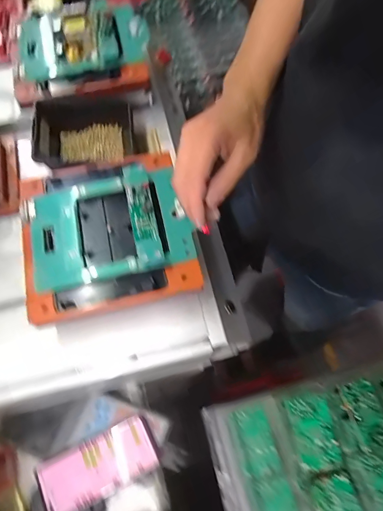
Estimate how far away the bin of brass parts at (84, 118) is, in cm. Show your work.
Endpoints: (31, 132), (133, 132)
True size ≈ 15.4 cm
Size in the image = 133 − 31 = 102 px
Focal length ≈ 340 px
Distance = focal length × true size ÷ size in the image = 340 × 15.4 ÷ 102 = 51.3 cm
